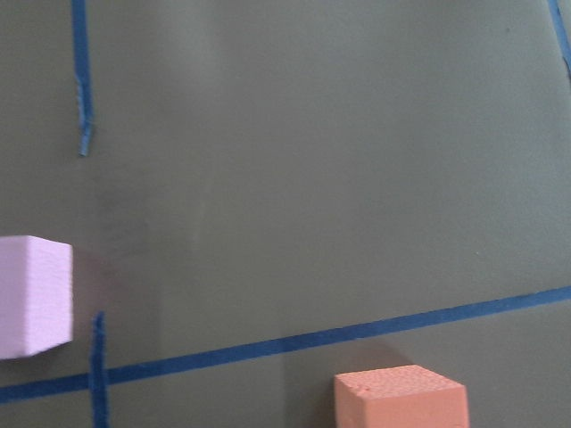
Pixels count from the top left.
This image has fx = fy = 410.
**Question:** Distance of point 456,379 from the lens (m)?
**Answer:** Close to 0.296 m.

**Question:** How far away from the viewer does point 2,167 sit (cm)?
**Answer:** Somewhere near 27.2 cm.

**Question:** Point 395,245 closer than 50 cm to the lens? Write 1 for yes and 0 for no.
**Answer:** 1

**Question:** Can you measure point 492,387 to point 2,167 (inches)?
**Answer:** Roughly 14.6 in in a straight line.

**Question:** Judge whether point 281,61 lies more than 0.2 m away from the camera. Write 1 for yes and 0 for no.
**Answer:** 1

